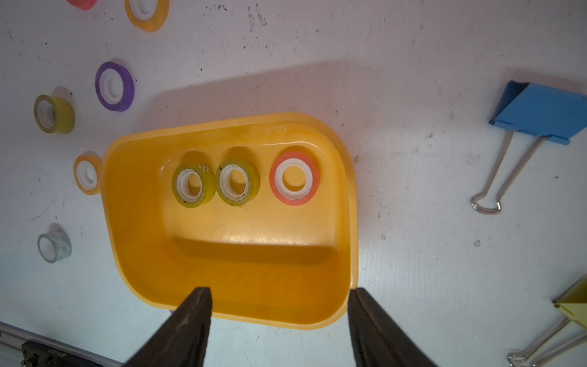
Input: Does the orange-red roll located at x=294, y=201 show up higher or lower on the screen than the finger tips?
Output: Higher
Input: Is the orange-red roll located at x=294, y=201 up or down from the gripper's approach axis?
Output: Down
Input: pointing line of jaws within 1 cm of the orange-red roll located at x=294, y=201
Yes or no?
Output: No
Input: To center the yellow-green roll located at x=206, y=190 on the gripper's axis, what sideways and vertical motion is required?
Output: Left by 9.1 cm and down by 2.2 cm
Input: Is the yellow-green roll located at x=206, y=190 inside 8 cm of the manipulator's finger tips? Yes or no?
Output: No
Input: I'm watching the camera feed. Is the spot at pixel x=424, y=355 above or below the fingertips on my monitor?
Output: Below
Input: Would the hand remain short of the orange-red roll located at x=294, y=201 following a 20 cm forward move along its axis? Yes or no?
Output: No
